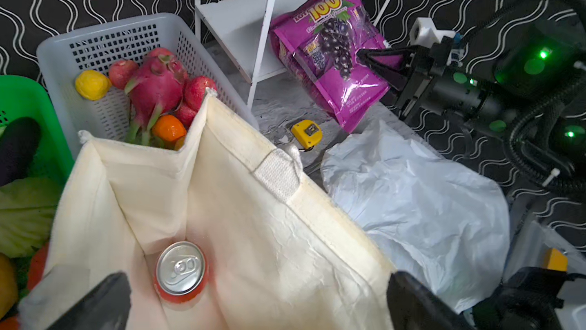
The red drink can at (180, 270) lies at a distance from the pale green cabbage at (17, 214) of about 9 inches.
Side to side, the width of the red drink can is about 2 inches.
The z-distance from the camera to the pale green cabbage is 13 inches.
